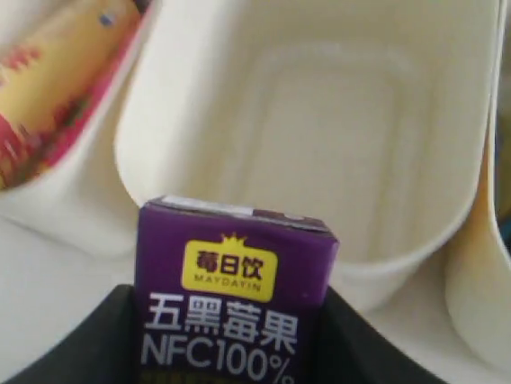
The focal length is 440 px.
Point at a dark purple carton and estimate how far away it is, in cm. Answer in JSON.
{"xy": [231, 278], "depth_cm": 9.9}
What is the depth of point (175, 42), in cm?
28.6
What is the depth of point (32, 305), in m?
0.377
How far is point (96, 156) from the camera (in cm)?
26.0
